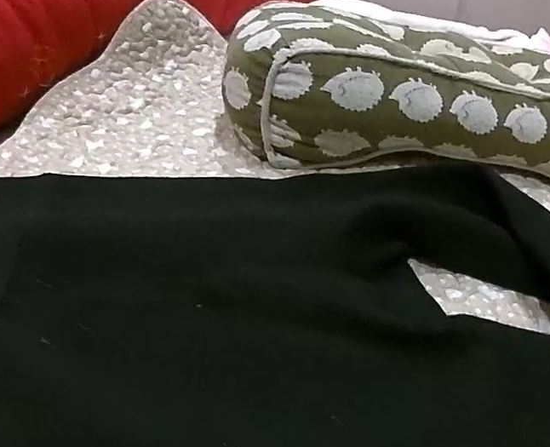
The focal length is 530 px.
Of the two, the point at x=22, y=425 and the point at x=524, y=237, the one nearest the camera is the point at x=22, y=425.
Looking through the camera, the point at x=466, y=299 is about 290 mm away.
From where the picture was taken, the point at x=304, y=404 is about 197 mm away.
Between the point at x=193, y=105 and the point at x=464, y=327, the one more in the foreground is the point at x=464, y=327.
